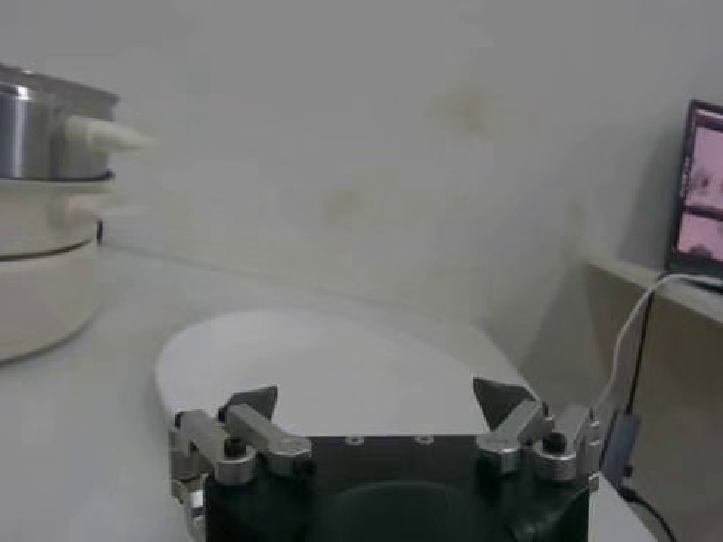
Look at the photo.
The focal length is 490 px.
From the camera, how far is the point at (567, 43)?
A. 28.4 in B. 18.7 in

A

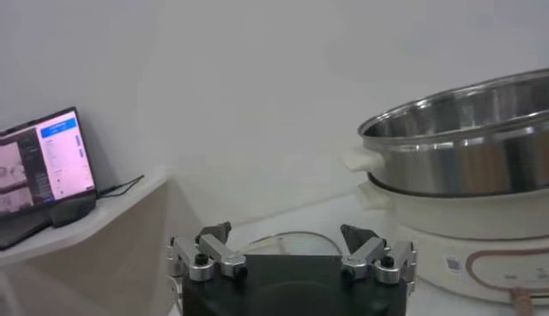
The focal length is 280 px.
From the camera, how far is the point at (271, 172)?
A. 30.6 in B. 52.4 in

A

